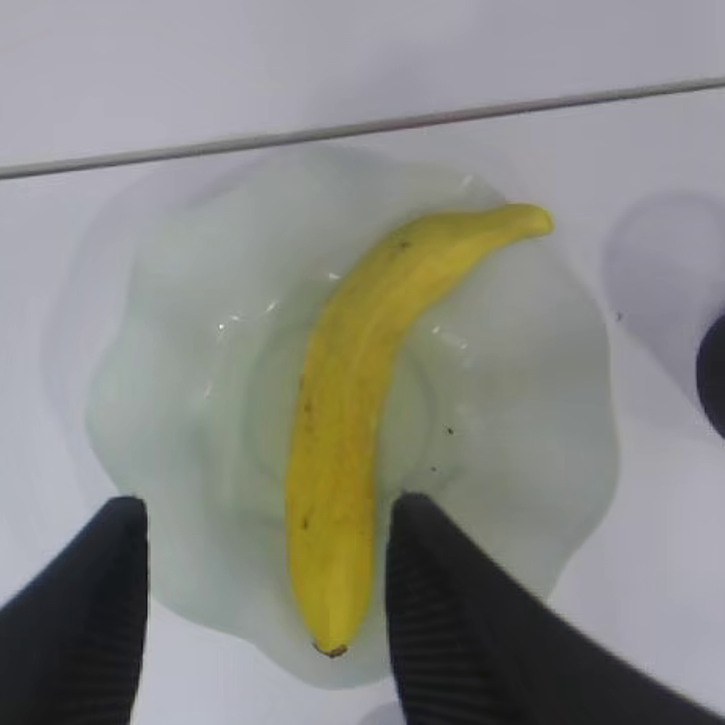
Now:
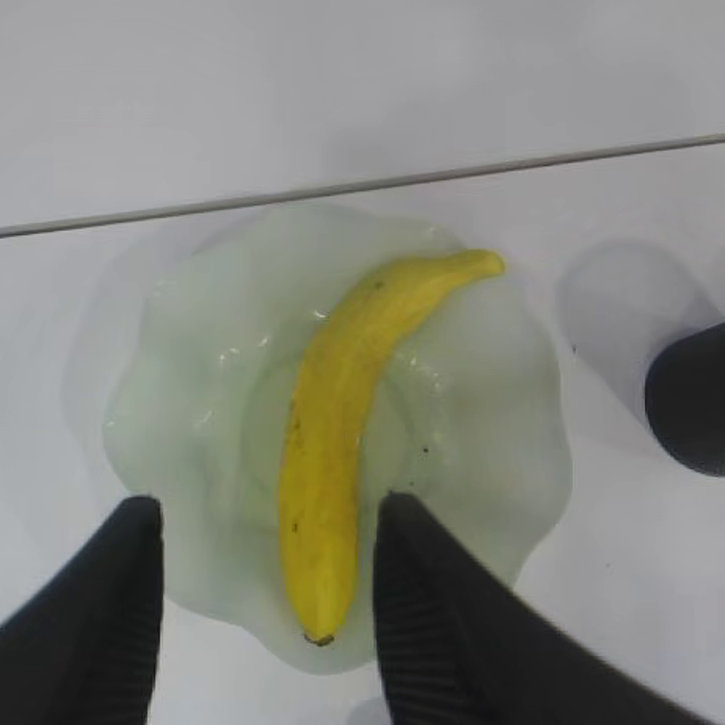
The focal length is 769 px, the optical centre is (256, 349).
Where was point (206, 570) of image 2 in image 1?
[203, 568]
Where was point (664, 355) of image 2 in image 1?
[719, 325]
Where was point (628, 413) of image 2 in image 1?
[678, 391]
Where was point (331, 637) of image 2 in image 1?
[344, 648]
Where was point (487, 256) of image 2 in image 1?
[532, 212]
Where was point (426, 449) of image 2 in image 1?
[450, 430]
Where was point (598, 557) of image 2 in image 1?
[641, 552]
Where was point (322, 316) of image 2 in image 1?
[337, 277]
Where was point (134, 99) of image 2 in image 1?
[121, 23]
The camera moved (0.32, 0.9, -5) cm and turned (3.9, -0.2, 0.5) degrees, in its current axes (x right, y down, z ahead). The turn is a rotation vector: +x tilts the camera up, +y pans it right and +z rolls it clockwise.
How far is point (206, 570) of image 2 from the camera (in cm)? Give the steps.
In image 1: (203, 568)
Lens distortion: small
With the camera's turn undone = (203, 568) rotated by (-3.9, 0.2, -0.5) degrees = (207, 626)
Parallax in y = 626 - 570 = 56 px
Pixels from centre = 626 - 349 = 277 px
Depth = (focal length × move down - pixels from centre × move ahead) / parallax = (769 × 0.9 - 277 × (-5)) / 56 = (692.1 - (-1385)) / 56 = 2077.1 / 56 = 37.1 cm
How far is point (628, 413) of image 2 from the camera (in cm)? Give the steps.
In image 1: (678, 391)
Lens distortion: small
With the camera's turn undone = (678, 391) rotated by (-3.9, 0.2, -0.5) degrees = (685, 440)
Parallax in x = 685 - 628 = 57 px
Pixels from centre = 685 - 256 = 429 px
Depth = (focal length × move right - pixels from centre × move ahead) / parallax = (769 × 0.32 - 429 × (-5)) / 57 = (246.08 - (-2145)) / 57 = 2391.08 / 57 = 41.9 cm
